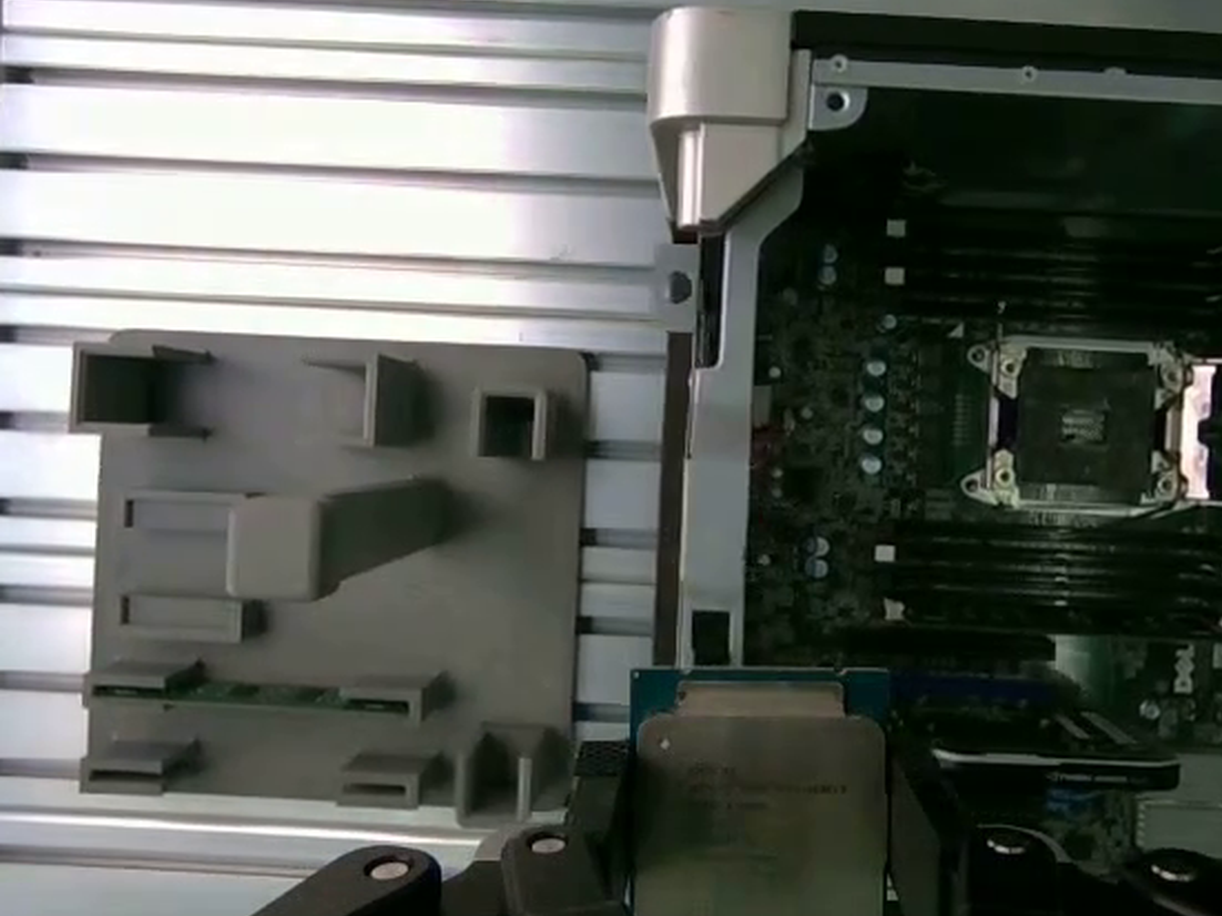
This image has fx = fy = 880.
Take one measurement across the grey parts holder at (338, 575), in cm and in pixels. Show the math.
Actual size ~ 21.7 cm
Opposite edges: (98, 567), (577, 588)
Apparent size = sqrt((577 - 98)**2 + (588 - 567)**2) = 479 px
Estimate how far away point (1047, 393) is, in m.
0.375
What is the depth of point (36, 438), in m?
0.402
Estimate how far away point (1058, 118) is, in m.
0.253
